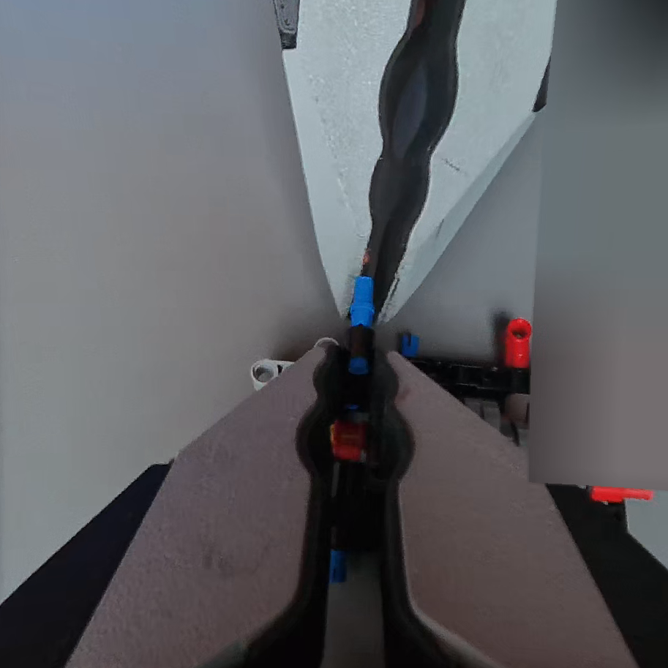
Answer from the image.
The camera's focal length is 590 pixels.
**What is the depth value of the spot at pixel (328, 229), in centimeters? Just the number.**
15.3

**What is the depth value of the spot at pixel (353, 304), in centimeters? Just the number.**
14.5

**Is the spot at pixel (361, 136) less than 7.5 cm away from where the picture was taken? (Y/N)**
N

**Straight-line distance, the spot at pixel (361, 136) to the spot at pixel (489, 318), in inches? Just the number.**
2.9

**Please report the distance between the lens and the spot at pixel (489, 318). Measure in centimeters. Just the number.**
18.8

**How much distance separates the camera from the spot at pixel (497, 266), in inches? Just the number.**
7.8

